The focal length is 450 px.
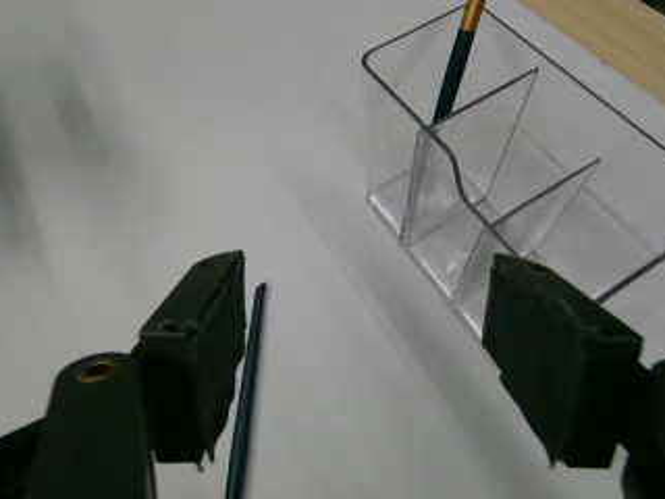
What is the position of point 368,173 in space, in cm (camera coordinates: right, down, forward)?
(2.0, -4.2, 24.9)

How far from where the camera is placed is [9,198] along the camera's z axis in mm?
308

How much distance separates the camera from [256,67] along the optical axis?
13.49 inches

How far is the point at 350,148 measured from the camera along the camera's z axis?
29.6 centimetres

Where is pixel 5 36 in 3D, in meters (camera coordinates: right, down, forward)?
(-0.289, -0.188, 0.388)

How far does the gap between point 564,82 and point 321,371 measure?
0.552ft

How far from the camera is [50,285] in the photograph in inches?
10.71

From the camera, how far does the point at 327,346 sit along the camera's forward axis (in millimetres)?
237

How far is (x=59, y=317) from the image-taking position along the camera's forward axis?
26.1 centimetres

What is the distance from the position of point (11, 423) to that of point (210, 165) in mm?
187

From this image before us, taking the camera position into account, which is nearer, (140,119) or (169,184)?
(169,184)

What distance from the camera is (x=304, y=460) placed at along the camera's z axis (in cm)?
21.2

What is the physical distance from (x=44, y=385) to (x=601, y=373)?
270 millimetres

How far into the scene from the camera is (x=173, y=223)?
0.28 metres

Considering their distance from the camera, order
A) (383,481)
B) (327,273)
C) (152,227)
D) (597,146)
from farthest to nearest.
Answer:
(152,227) > (327,273) > (383,481) > (597,146)

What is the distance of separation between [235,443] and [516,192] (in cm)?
19.4

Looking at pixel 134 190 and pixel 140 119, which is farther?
pixel 140 119

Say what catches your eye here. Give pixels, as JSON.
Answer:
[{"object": "clear plastic organizer", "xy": [549, 198]}]
